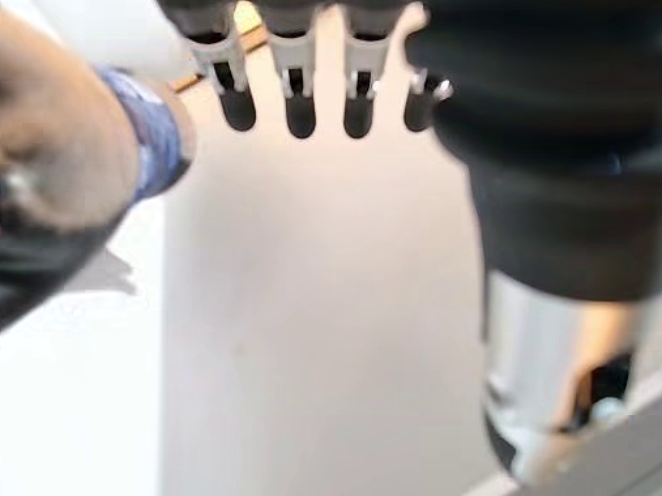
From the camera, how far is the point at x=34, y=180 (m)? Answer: 0.097 m
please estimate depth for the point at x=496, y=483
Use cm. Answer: 11.7 cm
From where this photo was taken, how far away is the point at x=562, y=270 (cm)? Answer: 5.7 cm
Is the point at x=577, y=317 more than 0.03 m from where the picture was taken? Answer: Yes
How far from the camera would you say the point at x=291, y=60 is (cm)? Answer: 14.5 cm
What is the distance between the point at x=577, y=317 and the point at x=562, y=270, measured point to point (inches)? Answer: 0.3 in
